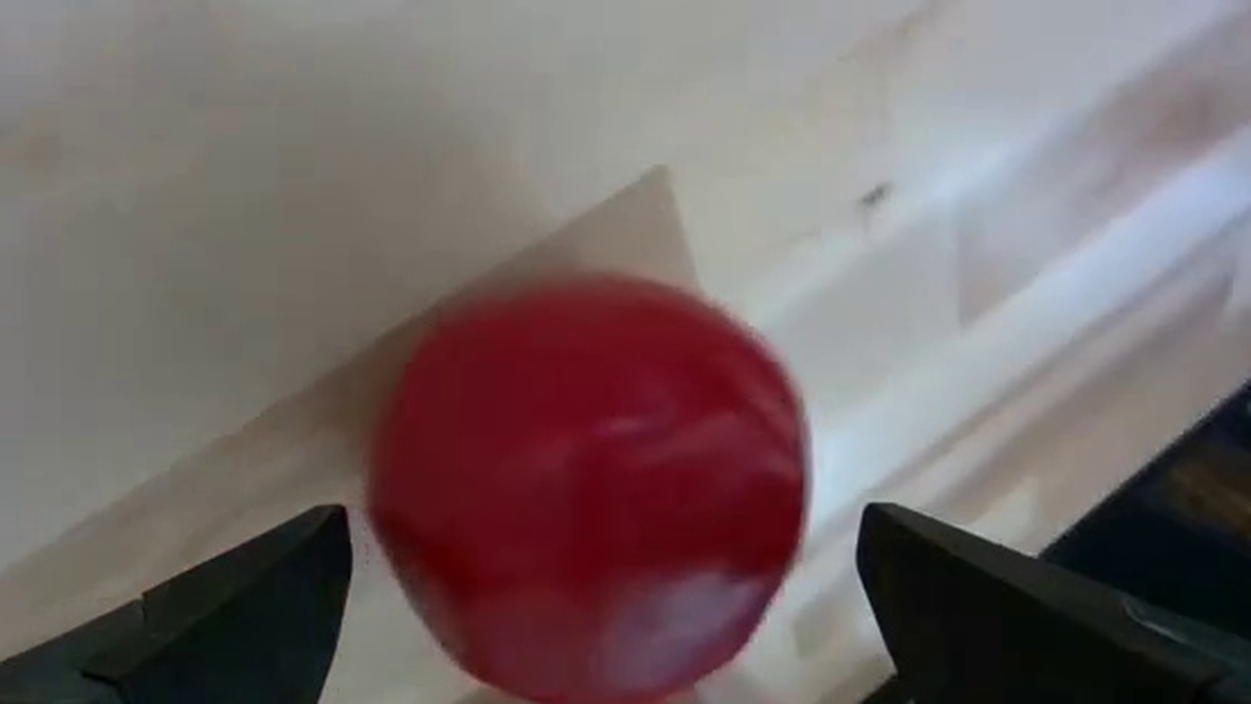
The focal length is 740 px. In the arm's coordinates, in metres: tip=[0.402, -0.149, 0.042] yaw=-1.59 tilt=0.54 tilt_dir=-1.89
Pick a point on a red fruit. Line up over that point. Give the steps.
Red fruit: pixel (589, 456)
Going straight down, the gripper lands at: (606, 542)
Error right in the image: about -0.008 m
Error up in the image: about 0.021 m
Image right, in the arm's axes = (cos(yaw), sin(yaw)) = (cos(-1.59), sin(-1.59)) = (-0.019, -1.000)
Image up, in the arm's axes = (-sin(yaw), cos(yaw)) = (1.000, -0.019)
Move = error right * image right + error up * image up = -0.008 * (-0.019, -1.000) + 0.021 * (1.000, -0.019) = (0.021, 0.008) m
Target = tip + move = (0.402, -0.149) + (0.021, 0.008) = (0.423, -0.141) m
Distance to move = sqrt(0.021^2 + 0.008^2) = 0.022 m
Lined up already (within 0.02 m)? 0.022 >= 0.02, so no
